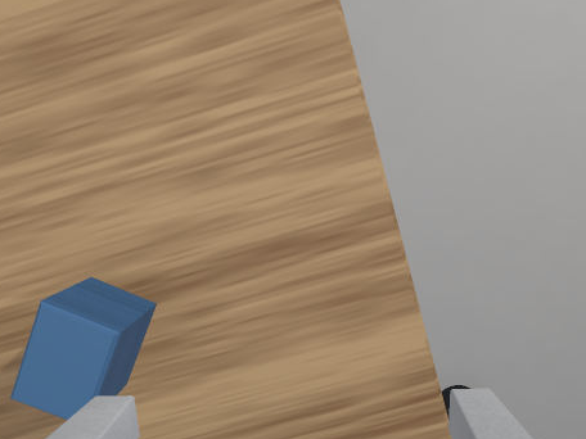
the point at <258, 236> alignment move from the gripper's centerline (mm) = 23 left, then 20 up
the block at pixel <81, 347> left-right offset from the gripper axis (mm) = 81 left
fingertips to the point at <255, 66> (mm) = 140
gripper lateral delta to the point at <274, 378> (mm) = 18 left
the block at pixel <81, 347> along-axis offset from the gripper tips (mm) = 68
jaw tips to the point at <274, 378> forward along the gripper's pointing direction (mm) = 106
